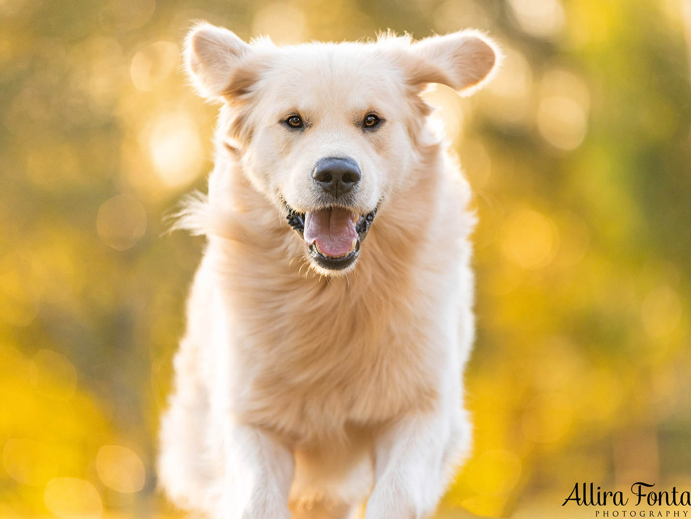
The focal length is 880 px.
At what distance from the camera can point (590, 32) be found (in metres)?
13.9

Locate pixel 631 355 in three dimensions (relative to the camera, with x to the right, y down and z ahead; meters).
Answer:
(5.57, 1.86, 17.26)

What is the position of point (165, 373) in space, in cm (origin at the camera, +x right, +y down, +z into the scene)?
(-285, 180, 1396)

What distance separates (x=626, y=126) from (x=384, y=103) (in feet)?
32.4

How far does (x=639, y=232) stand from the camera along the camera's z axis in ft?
44.5

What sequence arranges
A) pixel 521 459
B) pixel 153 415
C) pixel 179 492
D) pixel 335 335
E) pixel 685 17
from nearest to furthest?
pixel 335 335 < pixel 179 492 < pixel 685 17 < pixel 153 415 < pixel 521 459

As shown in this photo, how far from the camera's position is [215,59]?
4572 millimetres

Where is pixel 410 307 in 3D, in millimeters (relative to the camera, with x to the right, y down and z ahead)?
(328, 245, 4484)

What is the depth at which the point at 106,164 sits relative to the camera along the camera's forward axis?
45.3ft

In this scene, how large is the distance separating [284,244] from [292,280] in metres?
0.20

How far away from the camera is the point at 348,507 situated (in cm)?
548

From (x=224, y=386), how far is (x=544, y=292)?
14.9 metres

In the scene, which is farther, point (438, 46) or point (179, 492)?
point (179, 492)

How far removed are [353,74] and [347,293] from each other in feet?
3.63

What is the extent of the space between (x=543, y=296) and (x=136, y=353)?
8.63 m

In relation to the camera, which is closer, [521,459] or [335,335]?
[335,335]

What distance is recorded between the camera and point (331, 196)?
13.0 ft

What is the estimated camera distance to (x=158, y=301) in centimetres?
1410

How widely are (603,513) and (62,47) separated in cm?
1121

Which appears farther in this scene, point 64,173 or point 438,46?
point 64,173

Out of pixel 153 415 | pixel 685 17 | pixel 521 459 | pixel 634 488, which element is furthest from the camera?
pixel 521 459

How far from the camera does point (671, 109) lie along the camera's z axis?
13.2 meters

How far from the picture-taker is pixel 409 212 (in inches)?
176
